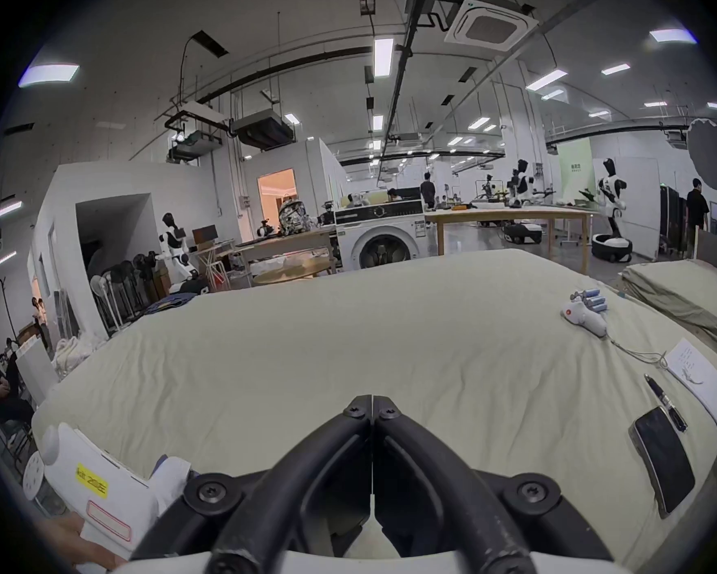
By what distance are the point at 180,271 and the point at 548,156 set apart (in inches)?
354.67

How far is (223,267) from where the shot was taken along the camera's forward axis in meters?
4.119

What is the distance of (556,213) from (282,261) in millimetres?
2416

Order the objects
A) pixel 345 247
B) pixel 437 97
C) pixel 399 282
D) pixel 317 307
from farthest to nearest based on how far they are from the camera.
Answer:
pixel 437 97, pixel 345 247, pixel 399 282, pixel 317 307

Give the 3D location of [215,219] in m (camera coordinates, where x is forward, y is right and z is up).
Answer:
(5.508, -3.992, 1.885)

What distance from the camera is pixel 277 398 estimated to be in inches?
13.80

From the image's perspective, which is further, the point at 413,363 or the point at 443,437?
the point at 413,363

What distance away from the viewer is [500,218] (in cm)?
144.1

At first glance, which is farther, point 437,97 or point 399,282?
point 437,97

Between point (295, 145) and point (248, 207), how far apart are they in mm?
2203

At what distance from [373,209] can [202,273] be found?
3.742 metres

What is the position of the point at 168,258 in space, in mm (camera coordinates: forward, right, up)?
(3041, -3198, 502)

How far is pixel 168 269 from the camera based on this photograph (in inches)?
154.94

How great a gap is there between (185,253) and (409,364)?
424.8 cm

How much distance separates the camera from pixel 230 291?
108.0 cm

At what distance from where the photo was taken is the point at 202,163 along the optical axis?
16.399ft

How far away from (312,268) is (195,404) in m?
1.624

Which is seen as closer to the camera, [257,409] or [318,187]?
[257,409]

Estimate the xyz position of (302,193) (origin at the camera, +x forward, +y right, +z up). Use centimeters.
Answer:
(607.0, -158.0, 261.6)

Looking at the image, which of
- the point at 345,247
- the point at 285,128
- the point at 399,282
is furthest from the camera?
the point at 285,128

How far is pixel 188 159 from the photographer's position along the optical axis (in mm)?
4635

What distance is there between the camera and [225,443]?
26.0 centimetres

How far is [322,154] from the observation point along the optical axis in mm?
5920
